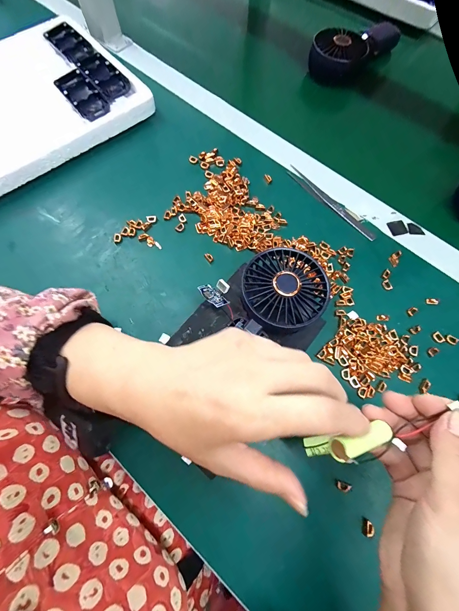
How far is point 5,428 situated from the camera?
0.680 ft

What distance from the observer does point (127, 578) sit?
191mm

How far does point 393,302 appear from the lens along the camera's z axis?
0.330 metres

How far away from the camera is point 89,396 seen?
18.3 centimetres

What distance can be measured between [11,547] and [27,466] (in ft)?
0.152

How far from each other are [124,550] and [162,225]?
323mm

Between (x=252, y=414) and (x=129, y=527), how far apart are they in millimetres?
174

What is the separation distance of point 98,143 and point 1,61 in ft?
0.865

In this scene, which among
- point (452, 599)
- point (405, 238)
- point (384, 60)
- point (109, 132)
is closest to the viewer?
point (452, 599)

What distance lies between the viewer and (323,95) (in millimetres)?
513

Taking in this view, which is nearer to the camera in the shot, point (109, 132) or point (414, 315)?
point (414, 315)

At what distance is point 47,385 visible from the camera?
0.618 ft

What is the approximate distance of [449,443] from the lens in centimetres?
17.0

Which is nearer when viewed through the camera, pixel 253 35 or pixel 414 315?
pixel 414 315

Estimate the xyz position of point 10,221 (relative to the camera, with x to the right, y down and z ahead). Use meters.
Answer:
(-0.277, -0.107, 0.351)

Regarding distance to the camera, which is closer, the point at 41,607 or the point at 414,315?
the point at 41,607

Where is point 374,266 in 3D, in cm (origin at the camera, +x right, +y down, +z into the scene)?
(17.8, -4.8, 34.3)

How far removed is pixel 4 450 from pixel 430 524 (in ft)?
0.883

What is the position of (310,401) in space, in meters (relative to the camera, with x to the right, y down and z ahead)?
(0.042, 0.050, 0.145)

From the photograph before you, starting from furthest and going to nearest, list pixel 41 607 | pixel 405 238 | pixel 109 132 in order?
1. pixel 109 132
2. pixel 405 238
3. pixel 41 607

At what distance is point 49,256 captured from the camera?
1.111 feet

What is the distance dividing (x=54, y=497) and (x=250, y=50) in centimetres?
108.4

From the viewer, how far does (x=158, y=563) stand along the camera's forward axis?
211 millimetres
